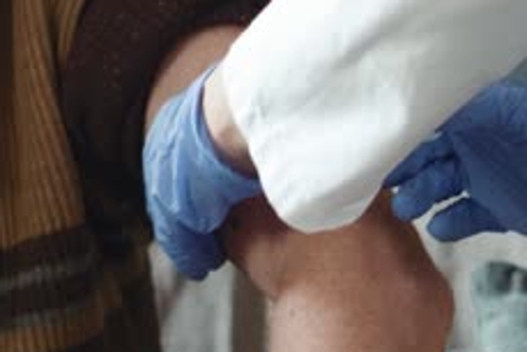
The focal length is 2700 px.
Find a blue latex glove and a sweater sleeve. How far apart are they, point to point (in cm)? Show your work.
Blue latex glove: pixel (189, 185), depth ~ 147.9 cm
Sweater sleeve: pixel (155, 19), depth ~ 159.3 cm
Gap across the image ~ 10.2 cm
Depth gap = 159.3 - 147.9 = 11.4 cm
Straight-line distance = sqrt(gap across the image**2 + depth gap**2) = sqrt(10.2**2 + 11.4**2) = 15.3 cm
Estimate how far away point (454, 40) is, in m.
1.263
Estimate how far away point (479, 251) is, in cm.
206.6
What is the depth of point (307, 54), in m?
1.294
